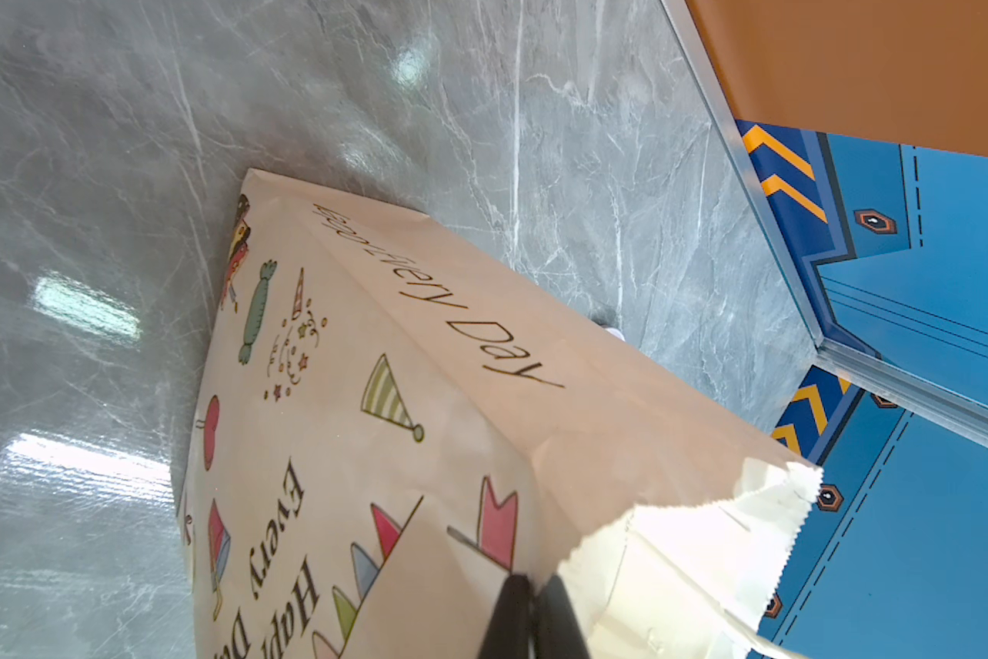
Q1. Teleop check — nudging the hand 10mm forward, would it still be short of the paper bag near x=437, y=437?
A1. yes

Q2. Sideways, where's the paper bag near x=437, y=437 compared to the fingertips in millimetres?
A2. 22mm left.

